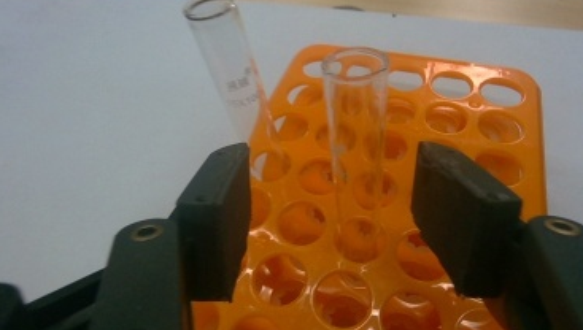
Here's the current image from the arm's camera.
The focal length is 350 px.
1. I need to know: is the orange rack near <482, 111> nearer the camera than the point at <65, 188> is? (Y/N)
Y
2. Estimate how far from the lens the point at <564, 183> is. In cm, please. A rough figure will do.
approximately 18 centimeters
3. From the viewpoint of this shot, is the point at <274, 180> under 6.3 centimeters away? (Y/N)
N
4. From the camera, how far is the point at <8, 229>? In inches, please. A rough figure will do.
approximately 8 inches
